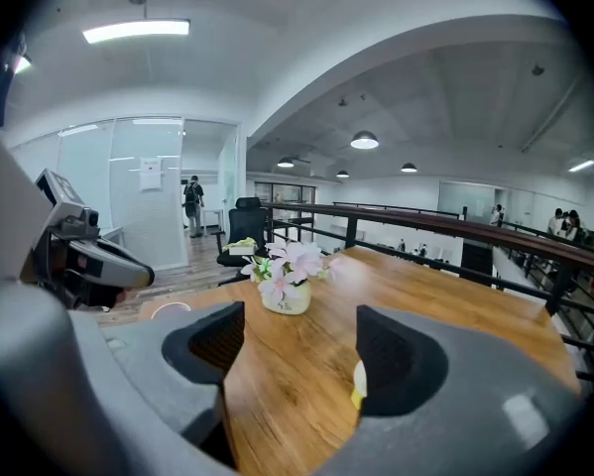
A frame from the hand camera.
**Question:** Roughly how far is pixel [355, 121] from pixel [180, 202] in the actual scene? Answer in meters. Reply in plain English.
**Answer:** It comes to 4.60 metres.

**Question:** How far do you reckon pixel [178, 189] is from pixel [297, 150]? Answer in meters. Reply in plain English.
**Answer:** Estimated: 4.49 metres.

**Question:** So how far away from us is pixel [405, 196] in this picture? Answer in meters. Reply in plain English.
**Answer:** Maybe 4.59 metres.

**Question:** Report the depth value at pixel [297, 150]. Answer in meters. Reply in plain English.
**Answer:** Close to 5.10 metres.

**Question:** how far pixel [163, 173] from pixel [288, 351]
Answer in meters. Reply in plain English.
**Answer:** Just about 2.70 metres.

